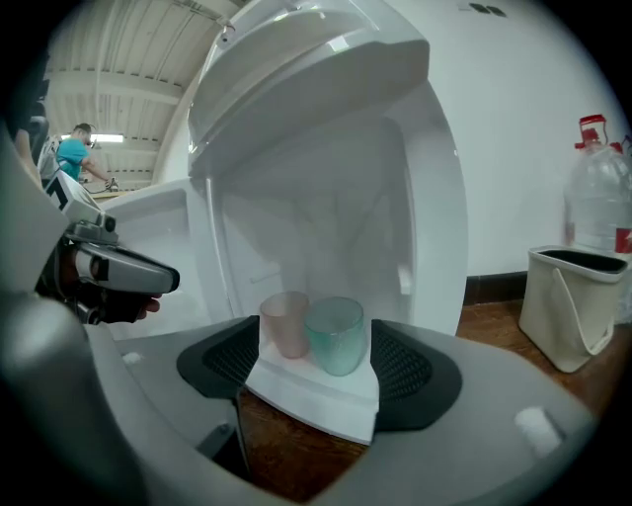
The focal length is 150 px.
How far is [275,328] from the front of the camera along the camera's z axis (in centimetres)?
19.5

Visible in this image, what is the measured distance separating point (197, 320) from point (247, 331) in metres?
0.237

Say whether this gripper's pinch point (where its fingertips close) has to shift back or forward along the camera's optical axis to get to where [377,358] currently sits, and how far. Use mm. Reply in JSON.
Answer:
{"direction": "back", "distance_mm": 36}

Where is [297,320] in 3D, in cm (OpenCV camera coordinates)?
(-2.3, 10.2, 19.7)

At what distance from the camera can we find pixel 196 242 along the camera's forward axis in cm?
18.7

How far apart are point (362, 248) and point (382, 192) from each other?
0.336 ft

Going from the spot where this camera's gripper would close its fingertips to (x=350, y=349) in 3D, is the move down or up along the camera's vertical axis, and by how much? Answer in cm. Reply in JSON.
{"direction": "down", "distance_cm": 7.6}

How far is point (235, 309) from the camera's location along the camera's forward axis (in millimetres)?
214

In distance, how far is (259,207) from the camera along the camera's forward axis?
25.3 cm

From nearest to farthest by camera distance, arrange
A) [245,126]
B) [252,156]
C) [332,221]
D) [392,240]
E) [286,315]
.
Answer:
[245,126]
[252,156]
[286,315]
[392,240]
[332,221]

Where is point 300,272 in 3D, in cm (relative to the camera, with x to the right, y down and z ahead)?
(-3.1, 5.2, 32.9)

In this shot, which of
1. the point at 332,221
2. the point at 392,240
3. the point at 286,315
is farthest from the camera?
the point at 332,221

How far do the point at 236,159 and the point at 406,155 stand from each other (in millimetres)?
229

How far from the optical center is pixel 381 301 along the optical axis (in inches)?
10.25

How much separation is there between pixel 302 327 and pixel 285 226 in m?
0.196

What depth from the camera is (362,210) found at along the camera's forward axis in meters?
0.247

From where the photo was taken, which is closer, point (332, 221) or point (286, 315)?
point (286, 315)

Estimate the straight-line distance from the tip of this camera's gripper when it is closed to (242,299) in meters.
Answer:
0.159

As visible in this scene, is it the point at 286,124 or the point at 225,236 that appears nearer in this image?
the point at 286,124

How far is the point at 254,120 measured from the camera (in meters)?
0.103

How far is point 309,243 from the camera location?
1.022 feet

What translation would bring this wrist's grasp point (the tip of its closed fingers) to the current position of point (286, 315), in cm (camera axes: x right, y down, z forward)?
(-3.1, 3.9, 8.6)

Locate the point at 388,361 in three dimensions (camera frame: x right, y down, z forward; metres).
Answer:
(0.038, 0.058, 0.061)

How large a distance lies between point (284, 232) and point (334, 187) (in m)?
0.133

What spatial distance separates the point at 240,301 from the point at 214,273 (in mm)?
61

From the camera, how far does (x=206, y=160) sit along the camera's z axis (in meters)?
0.148

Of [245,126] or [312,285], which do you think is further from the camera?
[312,285]
